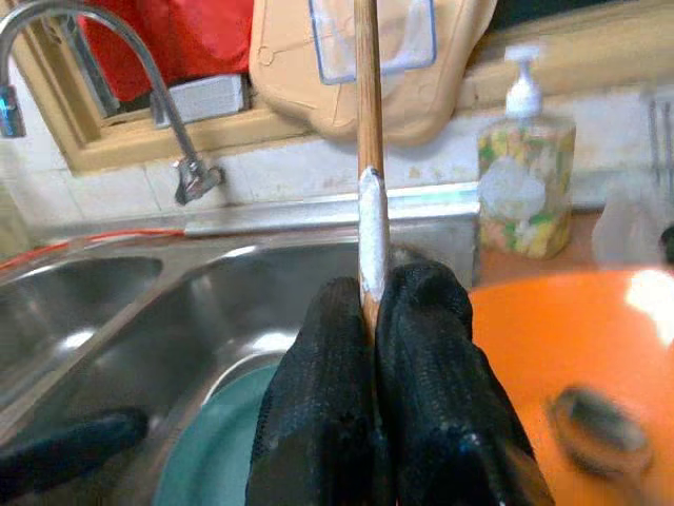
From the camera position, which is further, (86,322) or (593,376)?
(86,322)

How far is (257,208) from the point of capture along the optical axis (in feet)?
2.082

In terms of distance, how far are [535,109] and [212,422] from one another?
41.8 centimetres

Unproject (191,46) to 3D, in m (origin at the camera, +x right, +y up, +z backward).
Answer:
(-0.211, 0.292, -0.609)

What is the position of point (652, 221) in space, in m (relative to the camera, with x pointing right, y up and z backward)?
(0.272, 0.024, -0.363)

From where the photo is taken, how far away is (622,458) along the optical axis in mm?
204

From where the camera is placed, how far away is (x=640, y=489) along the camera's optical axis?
0.638 ft

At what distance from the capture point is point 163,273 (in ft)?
1.866

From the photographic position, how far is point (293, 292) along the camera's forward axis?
1.850ft

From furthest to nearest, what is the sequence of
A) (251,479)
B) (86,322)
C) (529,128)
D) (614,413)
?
1. (86,322)
2. (529,128)
3. (614,413)
4. (251,479)

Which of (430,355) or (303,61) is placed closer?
(430,355)

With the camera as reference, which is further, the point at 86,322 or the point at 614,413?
the point at 86,322

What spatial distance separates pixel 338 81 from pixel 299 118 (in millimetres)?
104

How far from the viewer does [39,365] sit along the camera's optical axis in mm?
661

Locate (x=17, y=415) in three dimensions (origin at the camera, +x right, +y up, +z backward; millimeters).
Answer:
(-285, -148, -377)

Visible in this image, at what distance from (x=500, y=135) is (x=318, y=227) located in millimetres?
270

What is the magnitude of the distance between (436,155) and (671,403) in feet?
1.186

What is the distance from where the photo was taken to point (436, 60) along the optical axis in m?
0.452

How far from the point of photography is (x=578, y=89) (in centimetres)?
44.2

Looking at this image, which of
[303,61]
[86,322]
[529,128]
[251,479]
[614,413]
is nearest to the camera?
[251,479]

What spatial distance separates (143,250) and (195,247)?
102mm

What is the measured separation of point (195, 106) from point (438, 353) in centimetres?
65.9

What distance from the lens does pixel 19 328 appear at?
0.683 metres
